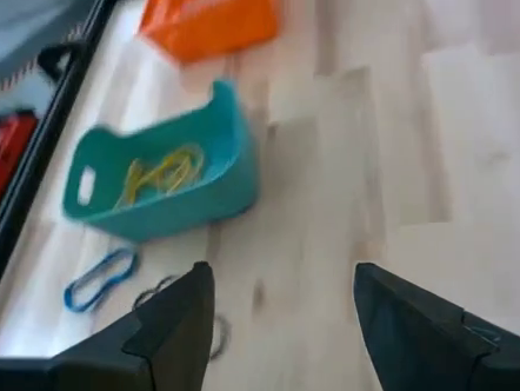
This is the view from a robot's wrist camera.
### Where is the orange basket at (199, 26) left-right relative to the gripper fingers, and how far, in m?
0.064 metres left

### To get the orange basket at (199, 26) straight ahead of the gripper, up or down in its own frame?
up

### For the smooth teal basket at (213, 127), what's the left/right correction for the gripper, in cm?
4.3 centimetres left

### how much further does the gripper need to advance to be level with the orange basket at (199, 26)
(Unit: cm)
33.0 centimetres

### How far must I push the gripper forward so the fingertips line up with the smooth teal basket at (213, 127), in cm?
23.0 centimetres

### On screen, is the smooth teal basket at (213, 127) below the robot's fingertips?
no

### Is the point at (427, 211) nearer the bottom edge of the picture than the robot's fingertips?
no

